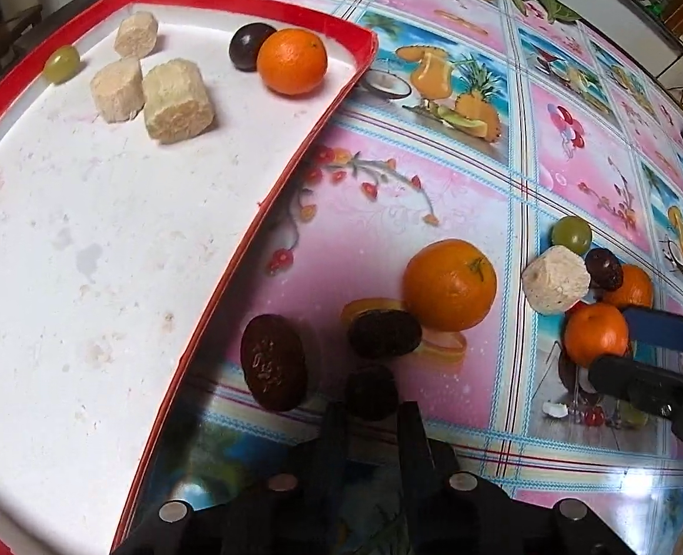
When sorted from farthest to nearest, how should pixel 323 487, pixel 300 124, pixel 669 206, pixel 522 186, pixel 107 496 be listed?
pixel 669 206
pixel 522 186
pixel 300 124
pixel 107 496
pixel 323 487

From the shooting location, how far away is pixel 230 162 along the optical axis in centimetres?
15.3

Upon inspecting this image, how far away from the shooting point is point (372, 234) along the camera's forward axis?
0.16 m

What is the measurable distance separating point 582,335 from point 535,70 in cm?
26.1

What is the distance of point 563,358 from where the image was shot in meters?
0.15

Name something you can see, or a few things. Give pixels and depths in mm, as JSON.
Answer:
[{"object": "patterned tablecloth", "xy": [447, 157], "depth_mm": 185}, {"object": "large tangerine", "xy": [448, 285], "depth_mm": 124}, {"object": "dark date", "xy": [371, 393], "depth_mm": 118}, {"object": "small tangerine", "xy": [595, 334], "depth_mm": 136}, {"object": "red-rimmed tray", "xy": [213, 218], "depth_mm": 141}]

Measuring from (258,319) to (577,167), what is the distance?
0.24m

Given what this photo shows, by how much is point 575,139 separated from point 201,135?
0.869 ft

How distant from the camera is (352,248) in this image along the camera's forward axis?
0.15 metres

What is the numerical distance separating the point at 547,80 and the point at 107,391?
38.4cm

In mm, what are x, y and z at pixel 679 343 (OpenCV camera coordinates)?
(161, 26, 114)

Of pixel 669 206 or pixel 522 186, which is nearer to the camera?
pixel 522 186

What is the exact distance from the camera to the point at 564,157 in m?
0.22

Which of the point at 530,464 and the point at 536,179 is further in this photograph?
the point at 536,179

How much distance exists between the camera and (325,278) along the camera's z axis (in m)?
0.14

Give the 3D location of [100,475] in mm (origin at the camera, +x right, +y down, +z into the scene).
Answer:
(-90, 67, 95)

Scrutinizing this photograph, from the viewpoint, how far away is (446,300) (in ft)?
0.41

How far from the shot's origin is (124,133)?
0.487 feet
